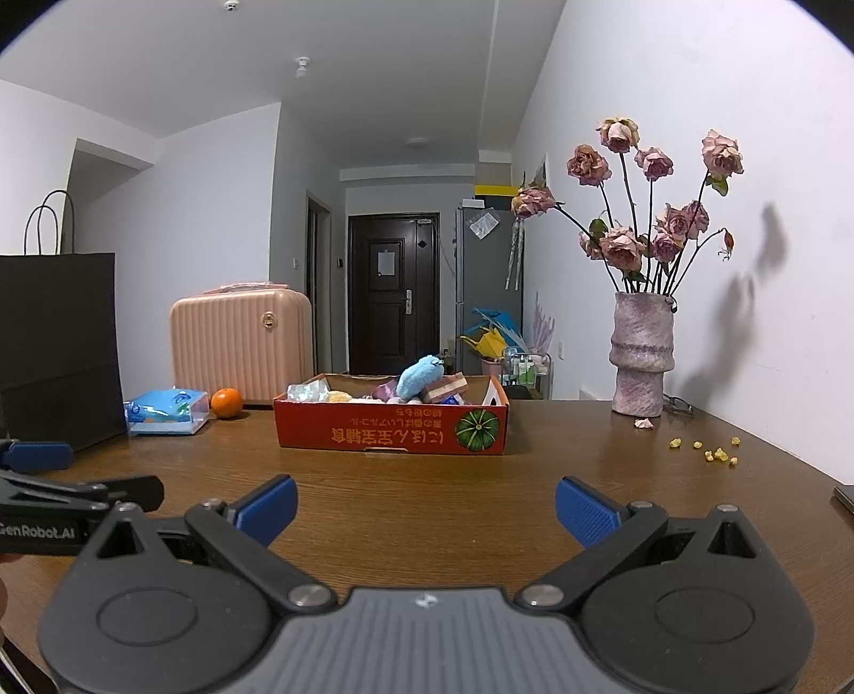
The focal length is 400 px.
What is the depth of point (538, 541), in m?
0.32
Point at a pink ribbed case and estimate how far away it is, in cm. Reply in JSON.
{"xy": [244, 338], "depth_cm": 72.0}
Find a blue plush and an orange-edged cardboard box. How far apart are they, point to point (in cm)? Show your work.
Blue plush: at (428, 369), depth ≈ 60.2 cm
Orange-edged cardboard box: at (455, 430), depth ≈ 52.1 cm
Difference in the image plane ≈ 9.0 cm
Depth difference = 60.2 - 52.1 = 8.1 cm
Distance = √(difference in the image plane² + depth difference²) = √(9.0² + 8.1²) = 12.1 cm
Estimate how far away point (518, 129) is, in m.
2.89
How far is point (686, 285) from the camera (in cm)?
79.8
